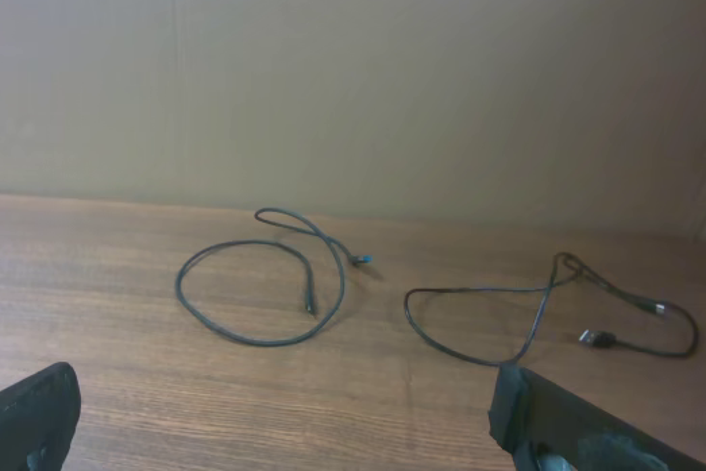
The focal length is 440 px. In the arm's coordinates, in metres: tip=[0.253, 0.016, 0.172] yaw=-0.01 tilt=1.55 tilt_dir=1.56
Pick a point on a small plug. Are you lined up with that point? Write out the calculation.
Small plug: at (595, 338)
Going straight down, the gripper lands: below the image
Error right in the image: about 0.278 m
Error up in the image: about 0.244 m
Image right, in the arm's axes = (cos(yaw), sin(yaw)) = (cos(-0.01), sin(-0.01)) = (1.000, -0.010)
Image up, in the arm's axes = (-sin(yaw), cos(yaw)) = (0.010, 1.000)
Move = error right * image right + error up * image up = 0.278 * (1.000, -0.010) + 0.244 * (0.010, 1.000) = (0.280, 0.241) m
Goal = tip + move = (0.253, 0.016) + (0.280, 0.241) = (0.533, 0.257) m
Distance to move = sqrt(0.280^2 + 0.241^2) = 0.369 m
Lined up (within 0.02 m)? 0.369 >= 0.02, so no
